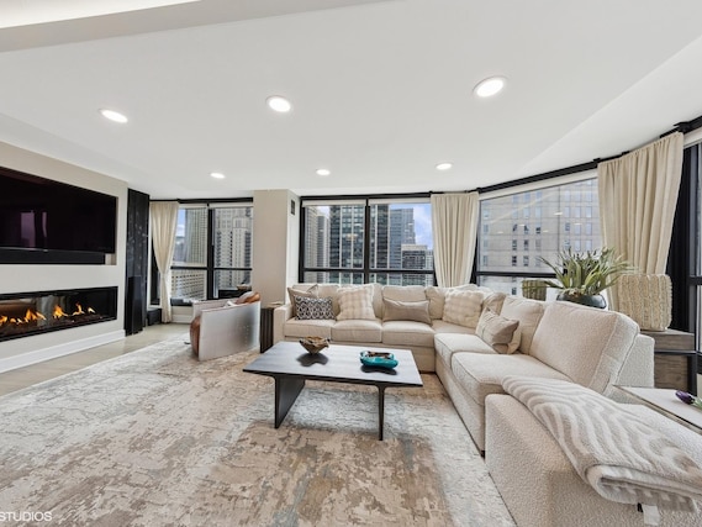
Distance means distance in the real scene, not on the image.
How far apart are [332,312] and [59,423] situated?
2.52m

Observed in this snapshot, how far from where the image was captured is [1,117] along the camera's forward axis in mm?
2174

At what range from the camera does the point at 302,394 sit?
2.41 m

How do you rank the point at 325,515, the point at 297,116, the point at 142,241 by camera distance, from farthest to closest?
the point at 142,241
the point at 297,116
the point at 325,515

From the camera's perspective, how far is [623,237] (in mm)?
2725

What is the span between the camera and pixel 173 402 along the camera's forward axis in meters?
2.20

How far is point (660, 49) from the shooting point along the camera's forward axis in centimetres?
132

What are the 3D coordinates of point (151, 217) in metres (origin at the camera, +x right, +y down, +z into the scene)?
(-3.72, -0.85, 5.00)

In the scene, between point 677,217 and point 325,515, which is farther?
point 677,217

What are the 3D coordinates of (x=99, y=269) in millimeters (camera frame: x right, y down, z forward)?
(-3506, 88, 3724)

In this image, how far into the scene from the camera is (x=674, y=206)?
7.83ft

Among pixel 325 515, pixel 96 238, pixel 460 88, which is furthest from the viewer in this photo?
pixel 96 238

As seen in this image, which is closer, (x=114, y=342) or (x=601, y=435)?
(x=601, y=435)

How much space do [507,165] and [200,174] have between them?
3614 mm

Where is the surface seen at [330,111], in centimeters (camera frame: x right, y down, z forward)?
(-15, -104, 188)

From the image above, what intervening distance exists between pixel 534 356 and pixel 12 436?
3.70 metres

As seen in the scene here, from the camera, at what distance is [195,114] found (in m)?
1.92

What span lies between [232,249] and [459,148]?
14.0ft

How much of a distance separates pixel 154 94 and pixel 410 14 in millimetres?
1567

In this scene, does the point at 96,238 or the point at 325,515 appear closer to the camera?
the point at 325,515

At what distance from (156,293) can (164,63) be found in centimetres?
496

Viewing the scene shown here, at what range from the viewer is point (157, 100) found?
1.75 m

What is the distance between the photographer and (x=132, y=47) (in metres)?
1.30
